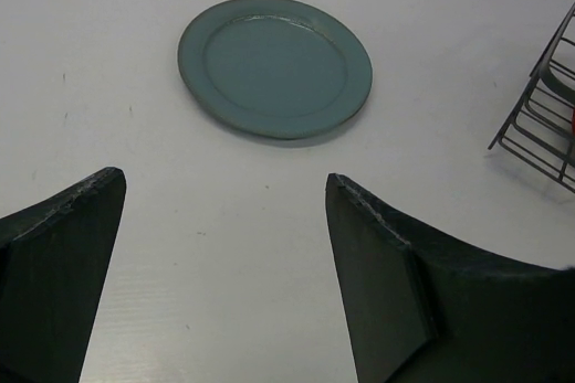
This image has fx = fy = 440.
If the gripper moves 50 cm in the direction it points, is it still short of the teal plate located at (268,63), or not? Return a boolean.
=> false
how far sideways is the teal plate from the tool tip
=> 3.6 cm right
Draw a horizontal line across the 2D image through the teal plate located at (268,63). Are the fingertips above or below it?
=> below
